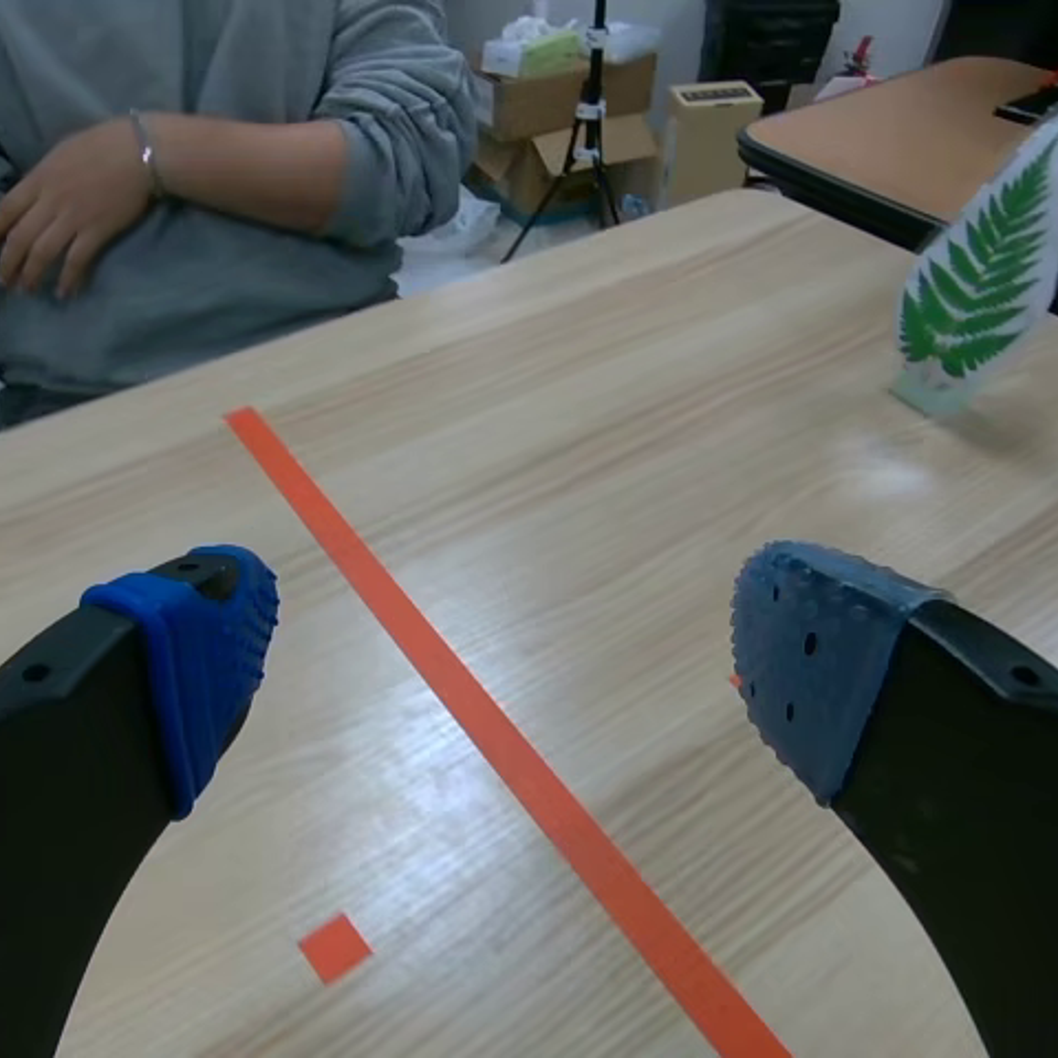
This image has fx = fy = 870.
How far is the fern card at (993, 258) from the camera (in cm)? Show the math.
Actual size ≈ 7.4 cm
Endpoints: (953, 222), (1048, 307)
Size in the image = √((1048 − 953)² + (307 − 222)²) = 127 px
Distance = focal length × actual size ÷ size in the image = 870 × 7.4 ÷ 127 = 50.7 cm
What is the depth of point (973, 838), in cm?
8.8
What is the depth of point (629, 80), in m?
2.380
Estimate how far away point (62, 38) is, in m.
0.622
